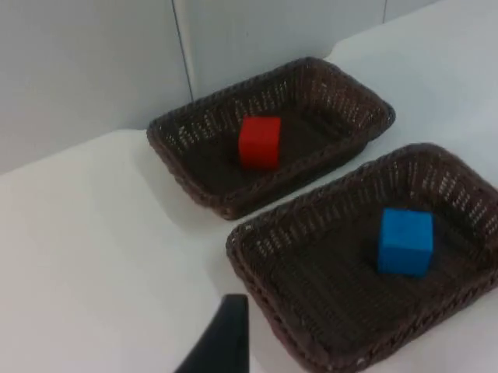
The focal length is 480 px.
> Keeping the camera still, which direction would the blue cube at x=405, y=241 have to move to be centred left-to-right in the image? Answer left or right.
Left.
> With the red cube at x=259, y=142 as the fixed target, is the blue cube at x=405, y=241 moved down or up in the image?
Up.
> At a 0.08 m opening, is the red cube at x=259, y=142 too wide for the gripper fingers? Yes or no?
No.
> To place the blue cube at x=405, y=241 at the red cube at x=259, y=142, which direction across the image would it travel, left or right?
Left.
